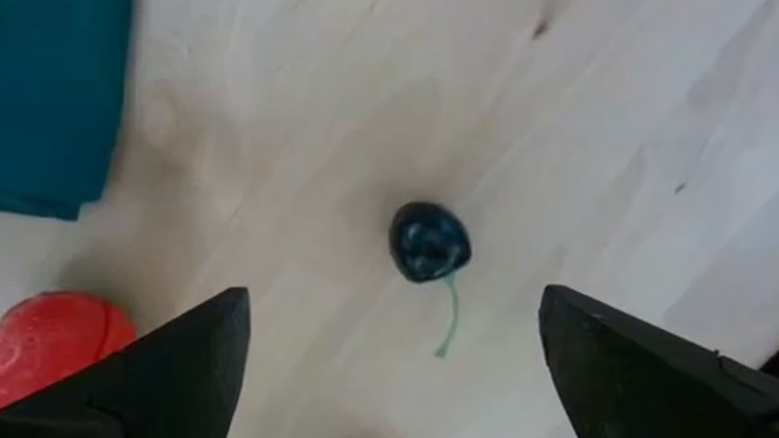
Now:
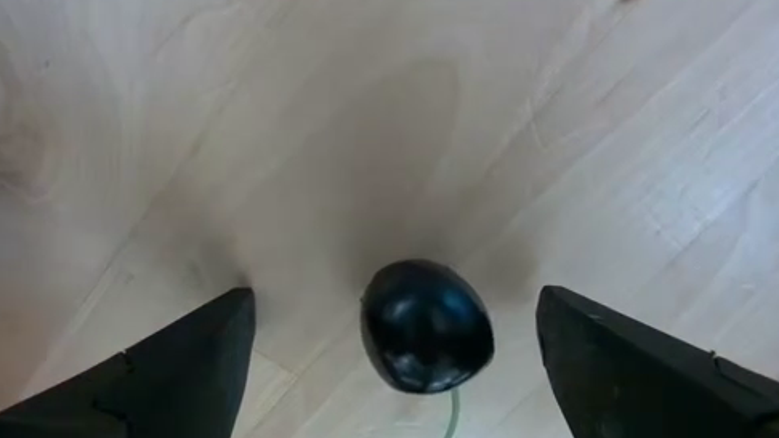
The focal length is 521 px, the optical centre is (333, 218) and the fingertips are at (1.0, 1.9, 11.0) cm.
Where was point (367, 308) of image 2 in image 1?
[392, 234]
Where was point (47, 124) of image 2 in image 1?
[198, 133]
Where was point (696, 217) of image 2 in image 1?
[609, 169]
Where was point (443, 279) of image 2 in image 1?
[439, 212]
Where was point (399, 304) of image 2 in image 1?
[411, 227]
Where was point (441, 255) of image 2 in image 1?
[437, 201]
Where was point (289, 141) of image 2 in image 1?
[338, 134]
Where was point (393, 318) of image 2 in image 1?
[408, 236]
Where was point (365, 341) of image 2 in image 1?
[392, 254]
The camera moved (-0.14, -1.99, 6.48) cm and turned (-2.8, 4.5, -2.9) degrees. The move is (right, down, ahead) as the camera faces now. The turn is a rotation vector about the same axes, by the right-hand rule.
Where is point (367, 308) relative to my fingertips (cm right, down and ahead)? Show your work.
Same point in image 1: (392, 234)
Lens distortion: small
With the camera's turn undone = (392, 234) rotated by (2.8, -4.5, 2.9) degrees = (351, 210)
Shift in y = 210 − 308 = -98 px
Pixels from centre = 210 − 218 = -8 px
Depth = (focal length × move down − pixels from centre × move ahead) / shift = (521 × (-1.99) − (-8) × 6.48) / (-98) = (-1036.79 − (-51.84)) / (-98) = -984.95 / (-98) = 10.1 cm
Right of the camera = (x − centre x) × depth / focal length = (367 − 333) × 10.1 / 521 = 0.7 cm
Down from the camera = (y − centre y) × depth / focal length = (308 − 218) × 10.1 / 521 = 1.7 cm
From the fingertips = (right, down, depth) − fingertips = (0.7, 1.7, 10.1) − (1.0, 1.9, 11.0) = (-0.3, -0.2, -0.9) cm
Would the fingertips close on that exact spot? yes
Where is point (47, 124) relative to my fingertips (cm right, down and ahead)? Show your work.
Same point in image 1: (198, 133)
Lens distortion: small
With the camera's turn undone = (198, 133) rotated by (2.8, -4.5, 2.9) degrees = (157, 96)
Shift in x = 157 − 47 = 110 px
Pixels from centre = 157 − 333 = -176 px
Depth = (focal length × move right − pixels from centre × move ahead) / shift = (521 × (-0.14) − (-176) × 6.48) / 110 = (-72.94 − (-1140.48)) / 110 = 1067.54 / 110 = 9.7 cm
Right of the camera = (x − centre x) × depth / focal length = (47 − 333) × 9.7 / 521 = -5.3 cm
Down from the camera = (y − centre y) × depth / focal length = (124 − 218) × 9.7 / 521 = -1.8 cm
From the fingertips = (right, down, depth) − fingertips = (-5.3, -1.8, 9.7) − (1.0, 1.9, 11.0) = (-6.3, -3.7, -1.3) cm
Would the fingertips close on that exact spot? no
